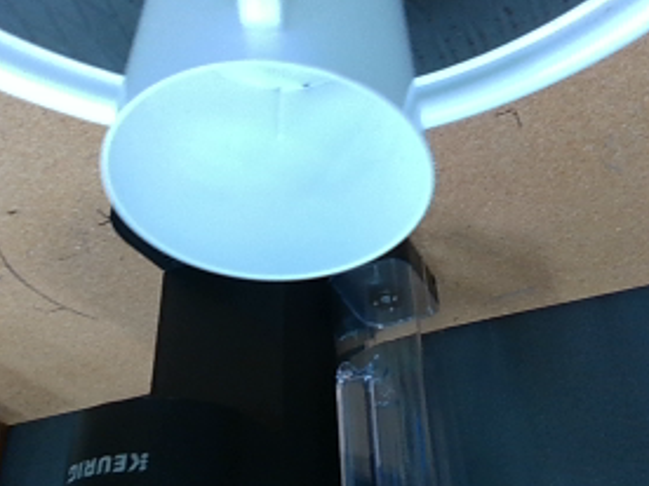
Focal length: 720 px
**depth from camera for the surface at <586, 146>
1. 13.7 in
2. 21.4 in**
2. 21.4 in

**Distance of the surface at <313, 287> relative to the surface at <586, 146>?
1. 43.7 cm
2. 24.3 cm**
2. 24.3 cm

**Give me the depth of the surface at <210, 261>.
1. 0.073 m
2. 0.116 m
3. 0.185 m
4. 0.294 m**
3. 0.185 m

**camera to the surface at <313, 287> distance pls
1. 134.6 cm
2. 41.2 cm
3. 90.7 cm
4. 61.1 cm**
4. 61.1 cm

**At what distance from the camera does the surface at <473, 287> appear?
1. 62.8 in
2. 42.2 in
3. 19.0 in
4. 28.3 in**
4. 28.3 in

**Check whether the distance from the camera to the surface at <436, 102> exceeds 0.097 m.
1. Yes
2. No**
1. Yes

